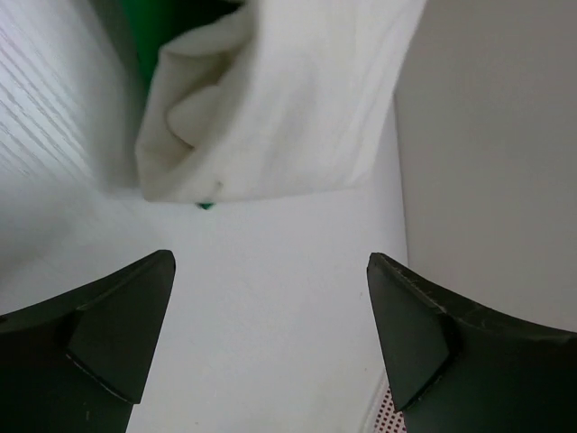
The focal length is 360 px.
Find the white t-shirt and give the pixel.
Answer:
[270,99]

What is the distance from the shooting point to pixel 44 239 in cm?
14.7

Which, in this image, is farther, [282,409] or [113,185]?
[282,409]

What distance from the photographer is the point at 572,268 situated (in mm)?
510

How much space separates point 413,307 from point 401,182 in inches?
18.54

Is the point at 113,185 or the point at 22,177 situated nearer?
the point at 22,177

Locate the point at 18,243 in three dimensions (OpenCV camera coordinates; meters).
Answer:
(-0.105, 0.009, 0.139)

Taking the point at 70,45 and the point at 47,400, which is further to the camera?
the point at 70,45

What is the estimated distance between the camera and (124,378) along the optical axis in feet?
0.346

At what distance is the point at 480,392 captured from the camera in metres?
0.065

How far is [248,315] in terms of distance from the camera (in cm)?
28.4

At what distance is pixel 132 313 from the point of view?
0.110 metres

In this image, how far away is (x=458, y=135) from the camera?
44.6cm

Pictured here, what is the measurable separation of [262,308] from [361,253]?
0.685 ft

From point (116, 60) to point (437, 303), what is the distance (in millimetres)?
157

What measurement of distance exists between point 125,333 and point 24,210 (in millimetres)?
74

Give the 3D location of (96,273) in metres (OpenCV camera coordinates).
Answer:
(-0.089, 0.026, 0.169)

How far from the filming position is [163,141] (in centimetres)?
16.1
